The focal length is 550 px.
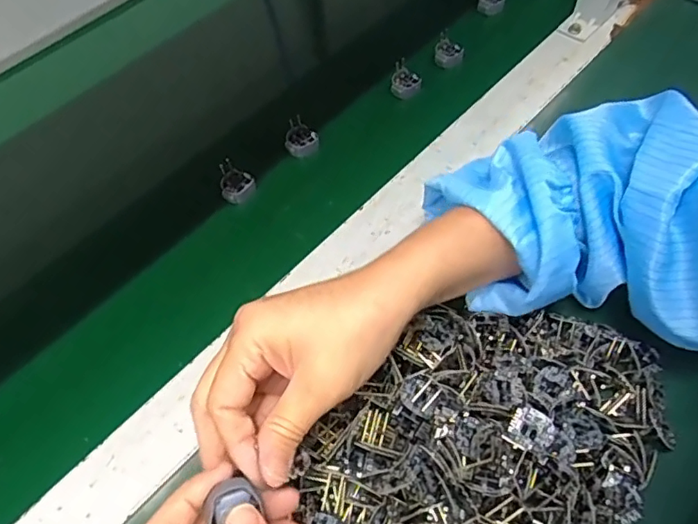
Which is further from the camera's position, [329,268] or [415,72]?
[415,72]

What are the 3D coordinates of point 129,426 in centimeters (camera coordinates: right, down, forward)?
(-14.3, 10.7, 36.5)

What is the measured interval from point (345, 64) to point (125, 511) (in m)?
0.51

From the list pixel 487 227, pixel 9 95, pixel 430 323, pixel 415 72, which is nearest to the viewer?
pixel 487 227

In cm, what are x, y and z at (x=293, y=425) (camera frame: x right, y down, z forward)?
(-2.7, 8.0, 27.4)

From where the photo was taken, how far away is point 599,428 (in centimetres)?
33.2

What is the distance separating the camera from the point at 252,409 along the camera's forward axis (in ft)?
1.00

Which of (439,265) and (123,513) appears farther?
(123,513)

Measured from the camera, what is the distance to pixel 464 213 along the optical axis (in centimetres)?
31.8

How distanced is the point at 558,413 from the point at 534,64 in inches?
12.73

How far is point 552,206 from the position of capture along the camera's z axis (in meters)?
0.31

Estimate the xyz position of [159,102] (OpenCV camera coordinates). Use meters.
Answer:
(-0.297, -0.251, 0.856)

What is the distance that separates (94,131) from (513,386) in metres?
0.76

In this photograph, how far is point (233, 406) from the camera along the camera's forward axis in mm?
271

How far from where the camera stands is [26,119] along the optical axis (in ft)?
2.63

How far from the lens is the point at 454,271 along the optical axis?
303mm

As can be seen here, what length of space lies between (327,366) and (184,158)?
2.451 ft

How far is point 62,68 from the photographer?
779mm

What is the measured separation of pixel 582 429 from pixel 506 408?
0.04m

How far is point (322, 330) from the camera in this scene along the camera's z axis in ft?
0.88

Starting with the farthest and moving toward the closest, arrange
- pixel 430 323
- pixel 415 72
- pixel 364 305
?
pixel 415 72
pixel 430 323
pixel 364 305

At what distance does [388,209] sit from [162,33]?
1.817ft

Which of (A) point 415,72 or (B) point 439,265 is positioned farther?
(A) point 415,72
